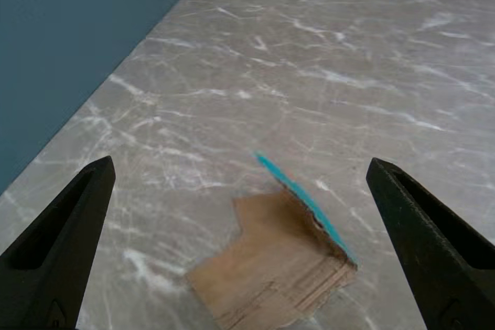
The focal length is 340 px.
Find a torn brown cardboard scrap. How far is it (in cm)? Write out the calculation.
Position in the image: (262, 284)
Edge pixels: (209, 310), (314, 222)
Apparent size = sqrt((314 - 209)^2 + (310 - 222)^2) = 137 px
Actual size ≈ 7.1 cm
Depth = focal length * actual size / apparent size = 340 * 7.1 / 137 = 17.6 cm
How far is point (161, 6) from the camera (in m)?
0.348
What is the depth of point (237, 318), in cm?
16.0
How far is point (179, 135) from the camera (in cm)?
23.2
